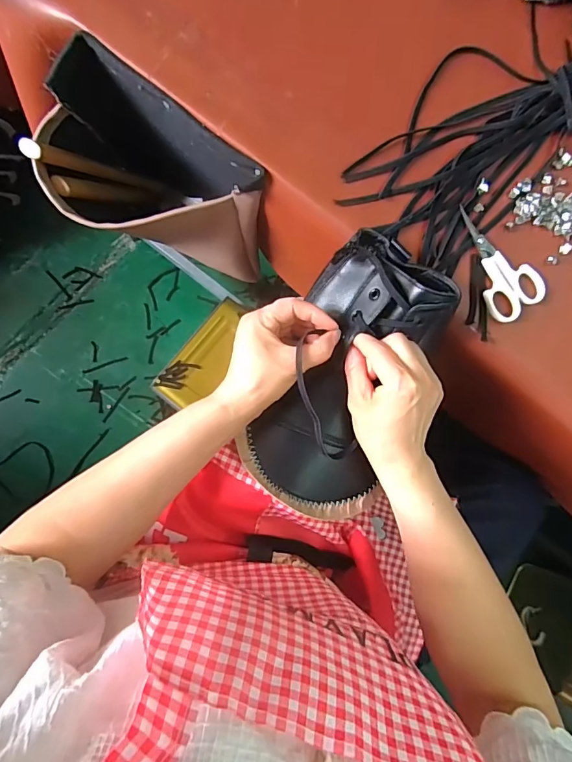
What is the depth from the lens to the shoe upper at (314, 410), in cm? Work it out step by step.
Opposite edges: (405, 250), (284, 504)
Real size parallel to the image plane ≈ 26.3 cm
Apparent size = √((405 − 284)² + (504 − 250)²) = 281 px
Focal length ≈ 450 px
Distance = focal length × real size ÷ apparent size = 450 × 26.3 ÷ 281 = 42.1 cm
